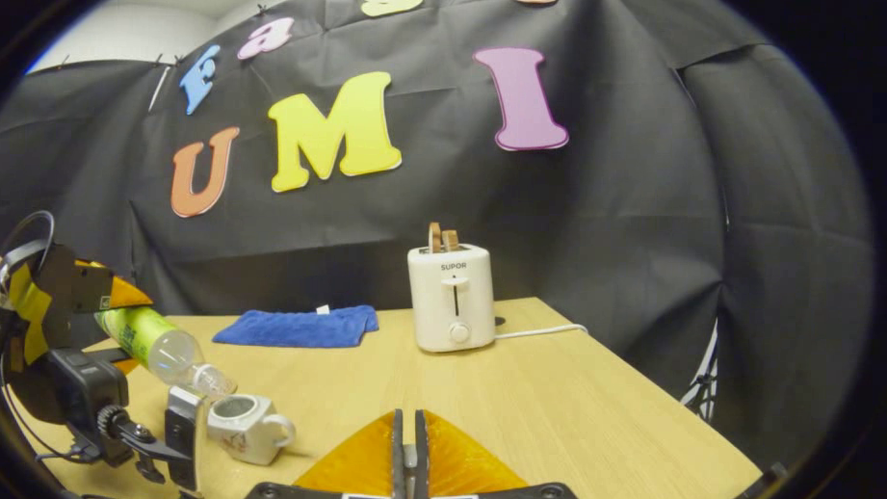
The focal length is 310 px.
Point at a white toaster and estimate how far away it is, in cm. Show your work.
Pixel: (451, 275)
Endpoints: (412, 301), (492, 294)
Size in pixels = √((492 - 412)² + (301 - 294)²) = 80 px
Physical size ≈ 11.7 cm
Distance = focal length · physical size / size in pixels = 310 · 11.7 / 80 = 45.3 cm
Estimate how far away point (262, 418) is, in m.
0.210
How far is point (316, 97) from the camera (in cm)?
65.3
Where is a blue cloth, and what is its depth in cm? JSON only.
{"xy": [262, 328], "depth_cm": 59.2}
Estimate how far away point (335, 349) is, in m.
0.511
